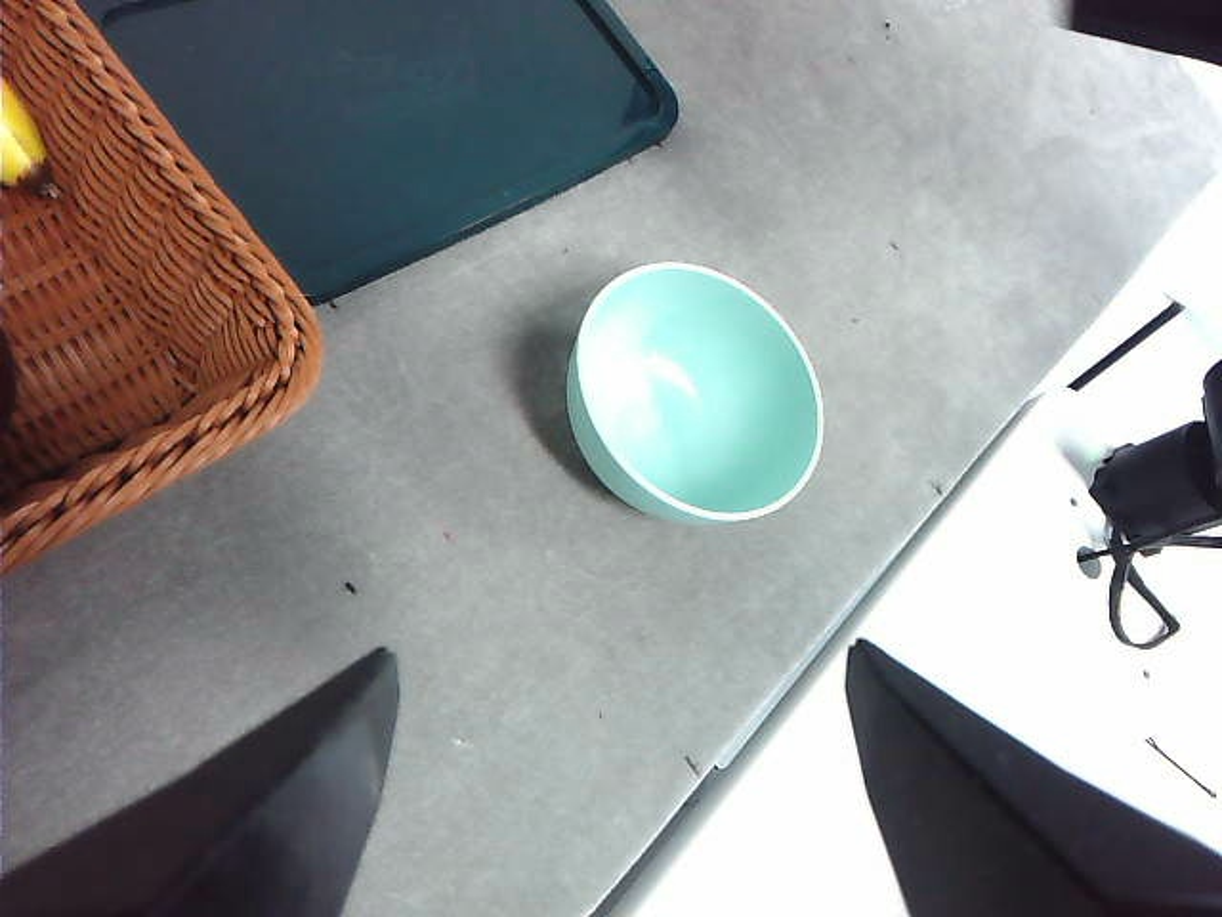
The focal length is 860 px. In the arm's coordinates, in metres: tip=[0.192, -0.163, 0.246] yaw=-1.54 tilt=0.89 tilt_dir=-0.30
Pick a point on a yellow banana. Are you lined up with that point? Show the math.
Yellow banana: pixel (23, 151)
Where the gripper would land if lowered straight down: (398, 809)
Gap right in the picture ≈ -0.160 m
Gap up in the picture ≈ 0.204 m
Picture right, in the arm's axes = (cos(yaw), sin(yaw)) = (cos(-1.54), sin(-1.54)) = (0.031, -1.000)
Picture up, in the arm's axes = (-sin(yaw), cos(yaw)) = (1.000, 0.031)
Move = gap right × picture right + gap up × picture up = -0.160 × (0.031, -1.000) + 0.204 × (1.000, 0.031) = (0.199, 0.166) m
Goal = tip + move = (0.192, -0.163) + (0.199, 0.166) = (0.391, 0.003) m
Length of the move = √(0.199² + 0.166²) = 0.259 m
Lined up (within 0.02 m)? 0.259 ≥ 0.02, so no
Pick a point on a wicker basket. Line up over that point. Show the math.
Wicker basket: pixel (163, 335)
Where the gripper would land if lowered straight down: (398, 809)
Gap right in the picture ≈ -0.108 m
Gap up in the picture ≈ 0.159 m
Picture right, in the arm's axes = (cos(yaw), sin(yaw)) = (cos(-1.54), sin(-1.54)) = (0.031, -1.000)
Picture up, in the arm's axes = (-sin(yaw), cos(yaw)) = (1.000, 0.031)
Move = gap right × picture right + gap up × picture up = -0.108 × (0.031, -1.000) + 0.159 × (1.000, 0.031) = (0.156, 0.113) m
Goal = tip + move = (0.192, -0.163) + (0.156, 0.113) = (0.348, -0.050) m
Length of the move = √(0.156² + 0.113²) = 0.193 m
Lined up to begin with (within 0.02 m)? 0.193 ≥ 0.02, so no
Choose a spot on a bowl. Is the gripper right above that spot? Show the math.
Bowl: pixel (694, 386)
Where the gripper would land if lowered straight down: (398, 809)
Gap right in the picture ≈ 0.122 m
Gap up in the picture ≈ 0.198 m
Picture right, in the arm's axes = (cos(yaw), sin(yaw)) = (cos(-1.54), sin(-1.54)) = (0.031, -1.000)
Picture up, in the arm's axes = (-sin(yaw), cos(yaw)) = (1.000, 0.031)
Move = gap right × picture right + gap up × picture up = 0.122 × (0.031, -1.000) + 0.198 × (1.000, 0.031) = (0.202, -0.116) m
Goal = tip + move = (0.192, -0.163) + (0.202, -0.116) = (0.394, -0.279) m
Length of the move = √(0.202² + (-0.116)²) = 0.233 m
Lined up (within 0.02 m)? 0.233 ≥ 0.02, so no
